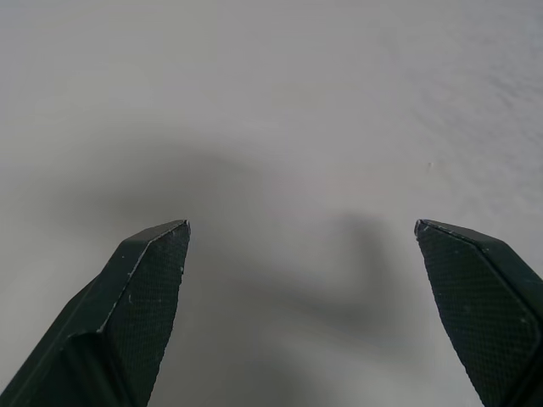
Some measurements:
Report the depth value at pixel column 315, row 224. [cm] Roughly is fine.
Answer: 13 centimeters.
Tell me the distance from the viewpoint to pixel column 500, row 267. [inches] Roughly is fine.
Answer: 3 inches.
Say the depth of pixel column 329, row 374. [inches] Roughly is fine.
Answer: 4 inches.
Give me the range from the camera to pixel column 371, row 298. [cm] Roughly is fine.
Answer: 11 centimeters.
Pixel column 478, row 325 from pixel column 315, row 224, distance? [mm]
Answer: 67 millimeters.
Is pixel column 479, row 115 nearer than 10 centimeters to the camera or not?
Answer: Nope.
